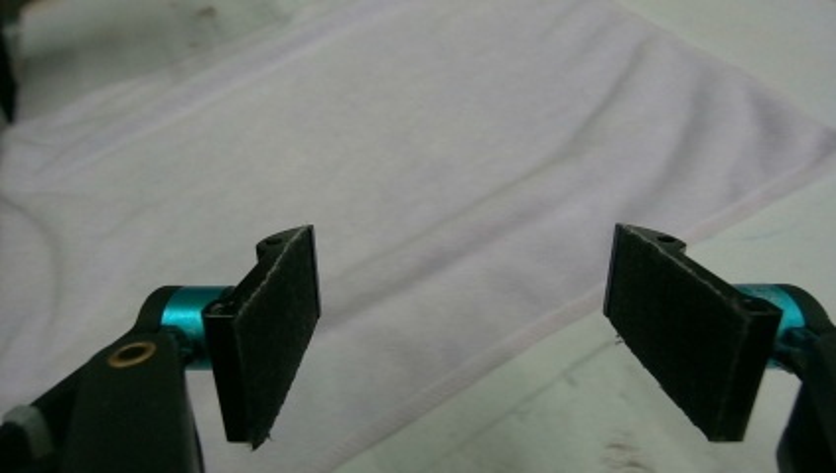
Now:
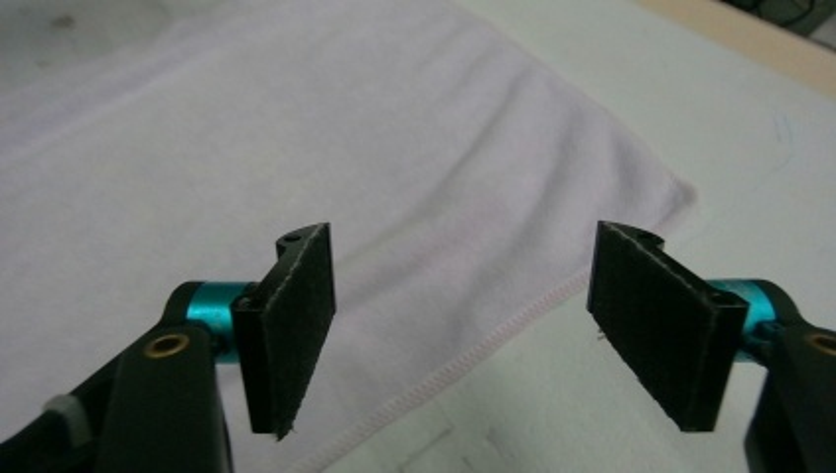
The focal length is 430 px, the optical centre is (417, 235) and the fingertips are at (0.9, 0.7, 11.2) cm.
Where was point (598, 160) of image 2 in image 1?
[736, 111]
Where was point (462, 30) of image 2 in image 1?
[580, 5]
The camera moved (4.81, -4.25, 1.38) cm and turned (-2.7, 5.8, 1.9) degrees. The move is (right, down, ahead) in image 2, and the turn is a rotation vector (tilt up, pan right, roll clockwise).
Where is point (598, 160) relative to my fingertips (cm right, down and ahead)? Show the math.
In image 1: (736, 111)
Lens distortion: small
Without the rotation = (736, 111) rotated by (2.7, -5.8, -1.9) degrees = (673, 88)
Parallax in x = 673 - 598 = 75 px
Pixels from centre = 673 - 417 = 256 px
Depth = (focal length × move right - pixels from centre × move ahead) / parallax = (430 × 4.81 - 256 × 1.38) / 75 = (2068.3 - 353.28) / 75 = 1715.02 / 75 = 22.9 cm
Right of the camera = (x - centre x) × depth / focal length = (598 - 417) × 22.9 / 430 = 9.6 cm
Down from the camera = (y - centre y) × depth / focal length = (160 - 235) × 22.9 / 430 = -4.0 cm
Offset = (right, down, depth) - fingertips = (9.6, -4.0, 22.9) - (0.9, 0.7, 11.2) = (8.7, -4.7, 11.7) cm
Between the fingers? no
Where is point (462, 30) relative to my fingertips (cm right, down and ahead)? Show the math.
In image 1: (580, 5)
Lens distortion: small
Without the rotation = (580, 5) rotated by (2.7, -5.8, -1.9) degrees = (528, -18)
Parallax in x = 528 - 462 = 66 px
Pixels from centre = 528 - 417 = 111 px
Depth = (focal length × move right - pixels from centre × move ahead) / parallax = (430 × 4.81 - 111 × 1.38) / 66 = (2068.3 - 153.18) / 66 = 1915.12 / 66 = 29.0 cm
Right of the camera = (x - centre x) × depth / focal length = (462 - 417) × 29.0 / 430 = 3.0 cm
Down from the camera = (y - centre y) × depth / focal length = (30 - 235) × 29.0 / 430 = -13.8 cm
Offset = (right, down, depth) - fingertips = (3.0, -13.8, 29.0) - (0.9, 0.7, 11.2) = (2.1, -14.5, 17.8) cm
Between the fingers? no
